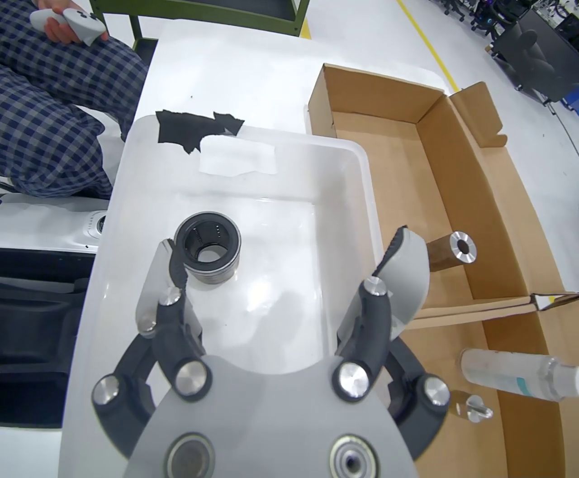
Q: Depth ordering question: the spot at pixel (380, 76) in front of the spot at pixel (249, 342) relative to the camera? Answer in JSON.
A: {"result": false}
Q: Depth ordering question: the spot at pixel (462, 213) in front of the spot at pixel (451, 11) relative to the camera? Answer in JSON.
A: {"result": true}
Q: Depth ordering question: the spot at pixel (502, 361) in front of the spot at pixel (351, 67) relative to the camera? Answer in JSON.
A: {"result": true}
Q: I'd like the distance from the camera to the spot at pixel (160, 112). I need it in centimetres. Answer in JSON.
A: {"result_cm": 16.3}
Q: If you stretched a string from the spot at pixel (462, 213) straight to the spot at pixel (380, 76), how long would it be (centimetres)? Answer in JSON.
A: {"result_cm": 22.9}
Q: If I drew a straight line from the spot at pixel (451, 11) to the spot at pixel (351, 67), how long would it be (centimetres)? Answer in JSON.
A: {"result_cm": 427.6}
